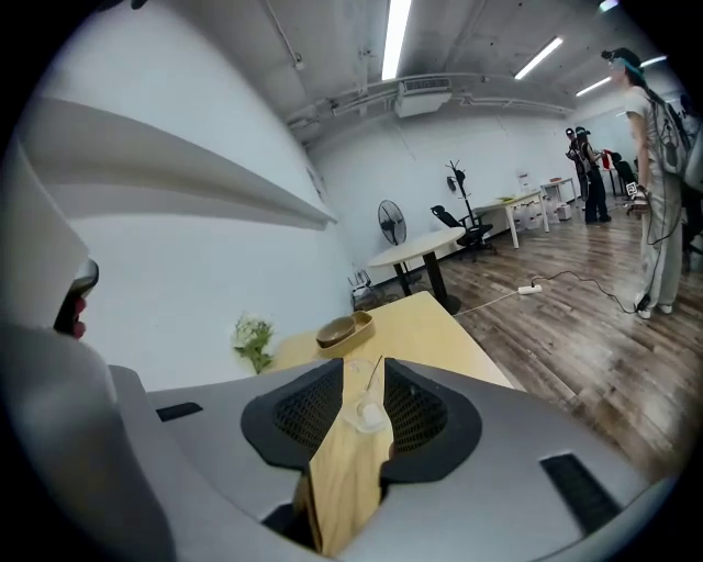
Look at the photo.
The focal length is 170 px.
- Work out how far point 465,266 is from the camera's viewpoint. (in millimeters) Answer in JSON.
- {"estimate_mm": 2326}
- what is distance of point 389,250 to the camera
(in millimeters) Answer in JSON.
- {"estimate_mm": 1945}
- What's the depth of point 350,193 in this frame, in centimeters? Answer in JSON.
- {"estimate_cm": 276.0}
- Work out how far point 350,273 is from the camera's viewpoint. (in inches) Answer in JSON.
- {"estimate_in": 105.0}
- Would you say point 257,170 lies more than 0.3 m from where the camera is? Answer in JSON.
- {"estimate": true}
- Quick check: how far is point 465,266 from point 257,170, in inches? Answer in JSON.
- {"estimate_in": 109.5}
